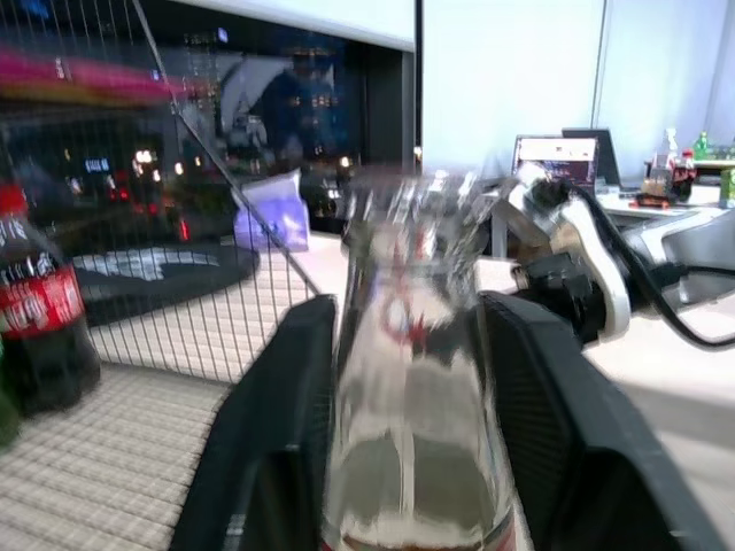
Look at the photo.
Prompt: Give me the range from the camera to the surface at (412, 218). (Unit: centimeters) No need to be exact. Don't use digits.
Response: Eight centimetres.

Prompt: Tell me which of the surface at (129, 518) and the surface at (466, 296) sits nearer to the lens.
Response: The surface at (466, 296).

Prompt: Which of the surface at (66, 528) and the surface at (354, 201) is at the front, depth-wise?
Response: The surface at (354, 201).

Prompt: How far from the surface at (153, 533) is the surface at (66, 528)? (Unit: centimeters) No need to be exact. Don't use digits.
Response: Five centimetres.

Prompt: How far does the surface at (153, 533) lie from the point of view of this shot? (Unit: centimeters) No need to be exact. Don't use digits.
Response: Twenty-two centimetres.

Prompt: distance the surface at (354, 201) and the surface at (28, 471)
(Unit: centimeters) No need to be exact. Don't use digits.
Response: Twenty-nine centimetres.

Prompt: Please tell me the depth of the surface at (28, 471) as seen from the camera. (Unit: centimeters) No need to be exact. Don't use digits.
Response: Twenty-six centimetres.

